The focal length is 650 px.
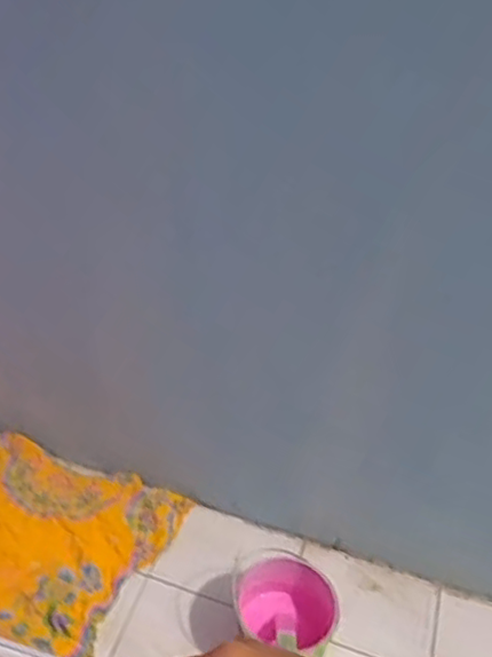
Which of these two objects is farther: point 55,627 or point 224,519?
point 224,519

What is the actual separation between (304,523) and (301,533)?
3.8 centimetres

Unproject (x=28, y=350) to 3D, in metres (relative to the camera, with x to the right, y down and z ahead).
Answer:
(-0.441, 0.046, 1.296)

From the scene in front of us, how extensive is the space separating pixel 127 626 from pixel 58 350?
21.32 inches

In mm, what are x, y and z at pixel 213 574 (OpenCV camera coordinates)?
(-71, 519, 1371)

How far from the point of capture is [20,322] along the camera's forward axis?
1237 millimetres

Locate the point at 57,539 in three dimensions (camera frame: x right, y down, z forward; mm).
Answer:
(-408, 457, 1383)

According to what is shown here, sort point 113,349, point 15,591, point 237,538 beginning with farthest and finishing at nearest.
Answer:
1. point 237,538
2. point 15,591
3. point 113,349

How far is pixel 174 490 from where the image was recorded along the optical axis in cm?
146.8

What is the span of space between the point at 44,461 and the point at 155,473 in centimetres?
29.0

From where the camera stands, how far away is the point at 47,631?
4.035ft

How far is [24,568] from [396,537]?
0.77 metres

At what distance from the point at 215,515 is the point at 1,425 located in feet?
1.82

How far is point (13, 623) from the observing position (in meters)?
1.24

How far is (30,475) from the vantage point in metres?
1.49

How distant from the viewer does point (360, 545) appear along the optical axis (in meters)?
1.38

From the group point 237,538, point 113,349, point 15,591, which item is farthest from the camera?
point 237,538

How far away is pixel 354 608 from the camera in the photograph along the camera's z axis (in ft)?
4.22

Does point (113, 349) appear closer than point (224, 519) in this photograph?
Yes

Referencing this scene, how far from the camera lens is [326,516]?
133.4 cm

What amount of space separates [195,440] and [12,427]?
0.51 metres

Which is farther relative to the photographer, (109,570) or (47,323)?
(109,570)

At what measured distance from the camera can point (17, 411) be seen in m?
1.48
